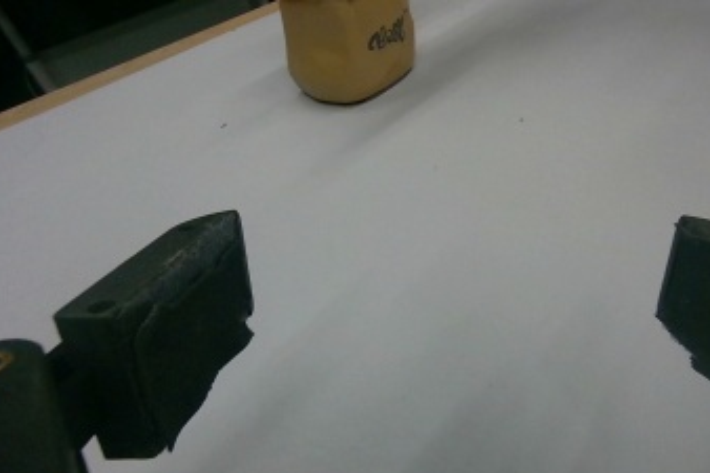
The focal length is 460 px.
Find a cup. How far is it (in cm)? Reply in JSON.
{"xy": [347, 49], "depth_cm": 25.9}
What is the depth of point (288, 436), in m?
0.14
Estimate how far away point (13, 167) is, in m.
0.28
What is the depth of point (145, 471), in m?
0.14
